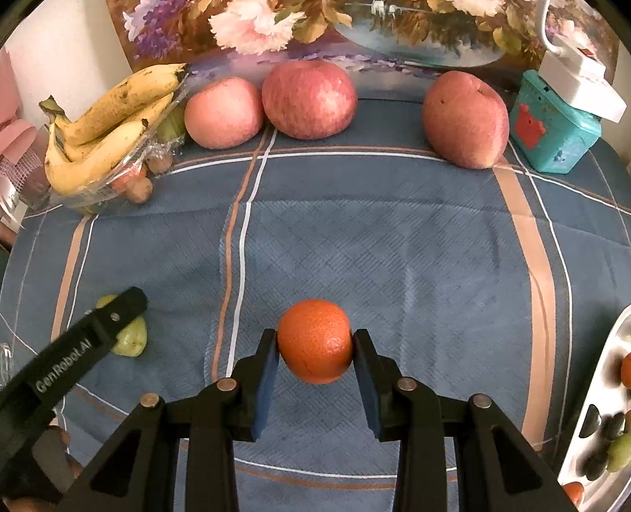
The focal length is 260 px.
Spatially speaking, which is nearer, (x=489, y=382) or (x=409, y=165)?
(x=489, y=382)

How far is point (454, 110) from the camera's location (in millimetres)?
139

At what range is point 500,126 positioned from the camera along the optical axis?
0.133 metres

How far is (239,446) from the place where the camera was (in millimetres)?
117

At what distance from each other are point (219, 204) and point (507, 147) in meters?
0.272

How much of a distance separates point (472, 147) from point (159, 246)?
248 mm

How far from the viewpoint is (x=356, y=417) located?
11.9 centimetres

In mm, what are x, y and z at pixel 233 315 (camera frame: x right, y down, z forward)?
(-50, 36, 150)

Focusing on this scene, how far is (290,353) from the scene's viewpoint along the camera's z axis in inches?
4.07

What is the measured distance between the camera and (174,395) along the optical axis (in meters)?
0.132

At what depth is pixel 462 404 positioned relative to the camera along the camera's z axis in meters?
0.066

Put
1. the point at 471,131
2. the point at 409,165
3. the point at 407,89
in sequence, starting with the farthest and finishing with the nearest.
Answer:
the point at 407,89 → the point at 409,165 → the point at 471,131

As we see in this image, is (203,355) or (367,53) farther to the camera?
(367,53)

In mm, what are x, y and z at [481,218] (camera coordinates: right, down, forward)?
(117, -28, 154)

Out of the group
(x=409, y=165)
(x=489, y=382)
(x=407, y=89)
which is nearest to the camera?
(x=489, y=382)

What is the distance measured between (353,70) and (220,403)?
0.888 feet

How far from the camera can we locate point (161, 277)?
0.542ft

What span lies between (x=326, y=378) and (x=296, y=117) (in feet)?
0.578

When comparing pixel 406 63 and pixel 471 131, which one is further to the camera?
pixel 406 63

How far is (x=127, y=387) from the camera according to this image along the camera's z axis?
135mm

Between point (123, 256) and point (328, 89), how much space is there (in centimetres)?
21.5

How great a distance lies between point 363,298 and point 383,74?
0.700ft

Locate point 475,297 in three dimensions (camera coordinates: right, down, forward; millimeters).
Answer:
(98, 24, 134)
